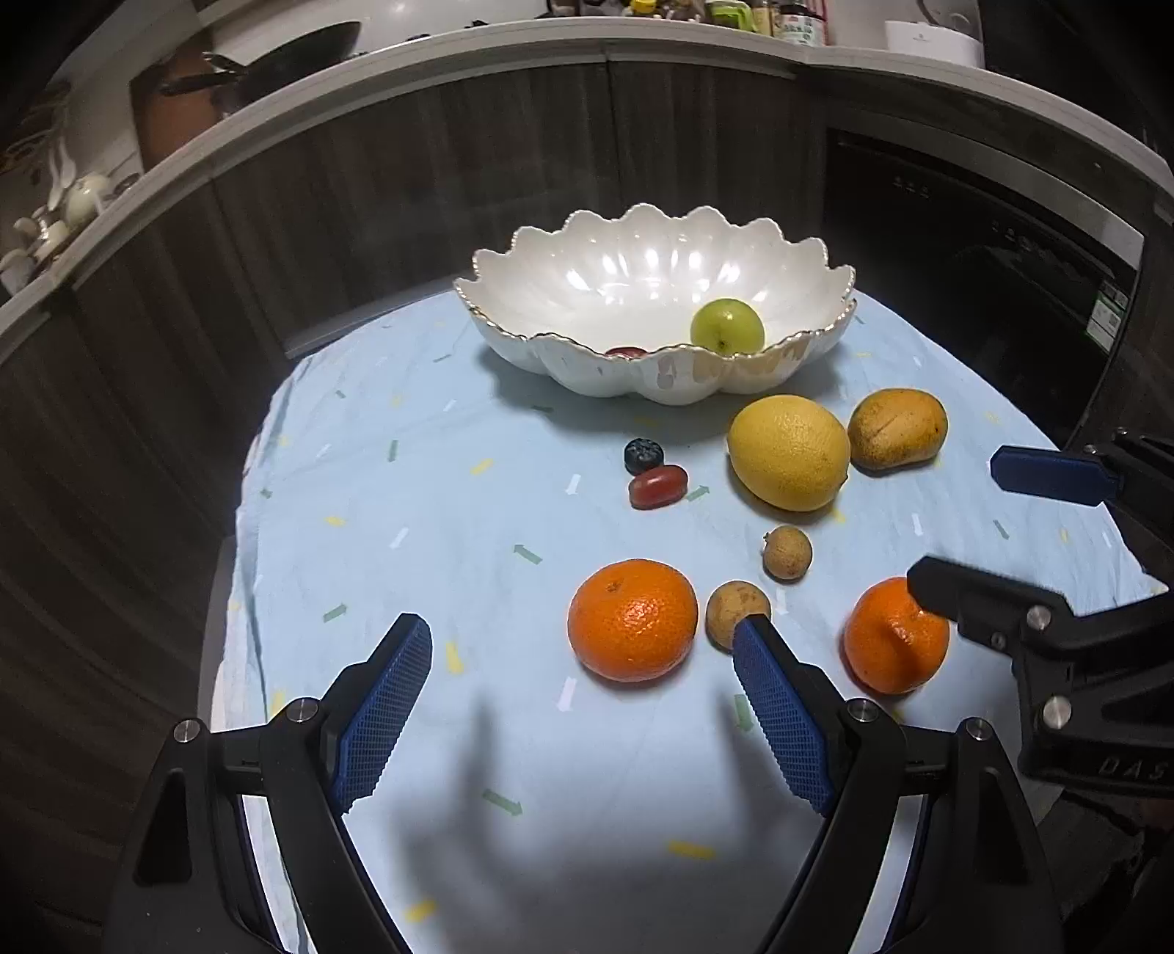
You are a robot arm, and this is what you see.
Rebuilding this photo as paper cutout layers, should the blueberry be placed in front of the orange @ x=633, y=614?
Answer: no
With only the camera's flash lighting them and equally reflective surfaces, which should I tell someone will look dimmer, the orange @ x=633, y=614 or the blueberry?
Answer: the blueberry
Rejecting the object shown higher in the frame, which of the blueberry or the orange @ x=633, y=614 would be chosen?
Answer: the orange
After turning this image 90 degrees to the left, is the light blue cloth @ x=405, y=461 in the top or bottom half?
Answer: bottom
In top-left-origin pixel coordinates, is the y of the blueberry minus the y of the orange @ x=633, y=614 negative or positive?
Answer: negative
